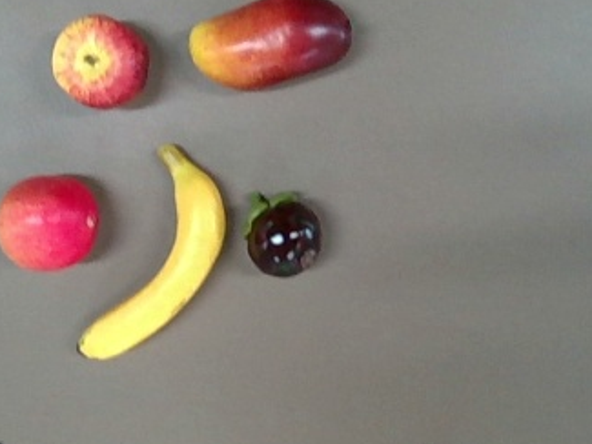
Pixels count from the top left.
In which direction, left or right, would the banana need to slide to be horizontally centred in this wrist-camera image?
right
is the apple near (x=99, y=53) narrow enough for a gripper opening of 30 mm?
no
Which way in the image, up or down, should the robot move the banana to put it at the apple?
up
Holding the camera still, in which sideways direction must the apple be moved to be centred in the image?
right
